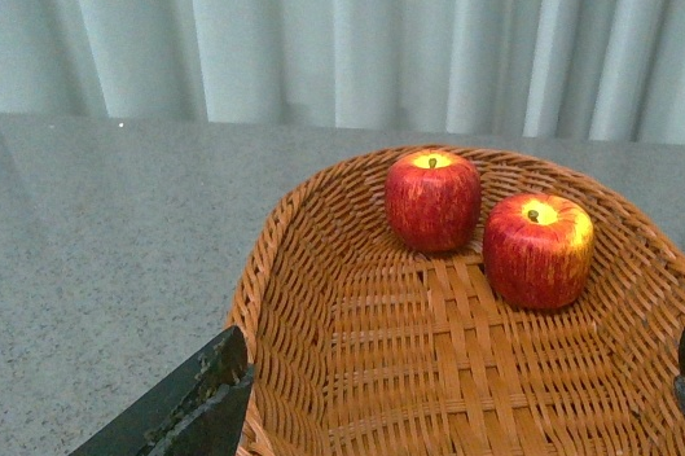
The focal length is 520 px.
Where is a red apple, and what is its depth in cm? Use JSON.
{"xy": [431, 185], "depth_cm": 33.9}
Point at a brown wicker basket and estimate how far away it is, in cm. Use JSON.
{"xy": [417, 402], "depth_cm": 26.4}
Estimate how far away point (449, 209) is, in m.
0.341
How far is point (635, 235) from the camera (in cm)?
32.1
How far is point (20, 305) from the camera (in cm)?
34.2
